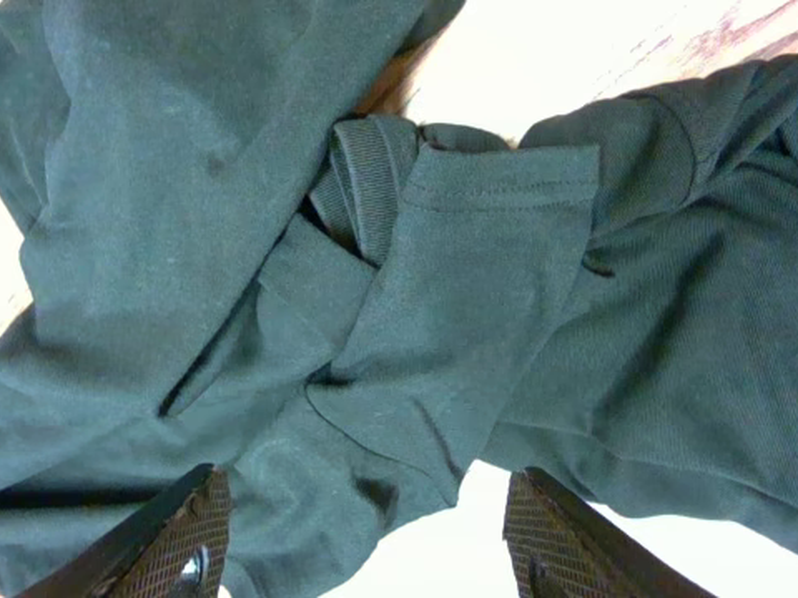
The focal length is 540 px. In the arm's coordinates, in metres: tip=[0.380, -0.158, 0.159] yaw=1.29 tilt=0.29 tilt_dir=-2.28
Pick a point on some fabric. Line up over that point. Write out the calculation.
Fabric: pixel (594, 306)
Where the gripper would land: (444, 314)
Gap right in the image: about 0.055 m
Gap up in the image: about -0.008 m
Image right, in the arm's axes = (cos(yaw), sin(yaw)) = (cos(1.29), sin(1.29)) = (0.277, 0.961)
Image up, in the arm's axes = (-sin(yaw), cos(yaw)) = (-0.961, 0.277)
Move = gap right * image right + gap up * image up = 0.055 * (0.277, 0.961) + (-0.008) * (-0.961, 0.277) = (0.023, 0.051) m
New position = tip + move = (0.380, -0.158) + (0.023, 0.051) = (0.403, -0.107) m
Length of the move = sqrt(0.023^2 + 0.051^2) = 0.056 m
Lined up before moving (within 0.02 m)? 0.056 >= 0.02, so no
